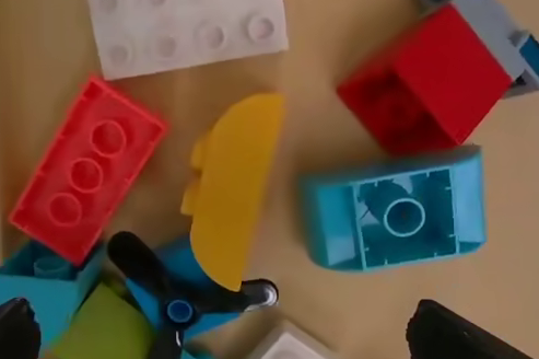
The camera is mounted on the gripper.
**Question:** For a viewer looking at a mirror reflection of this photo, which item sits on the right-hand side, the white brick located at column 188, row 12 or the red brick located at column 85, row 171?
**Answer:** the red brick

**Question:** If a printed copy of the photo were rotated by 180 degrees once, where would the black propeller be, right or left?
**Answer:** right

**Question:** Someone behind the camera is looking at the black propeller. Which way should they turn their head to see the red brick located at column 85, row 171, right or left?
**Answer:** left

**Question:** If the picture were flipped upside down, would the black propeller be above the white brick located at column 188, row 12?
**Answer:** yes

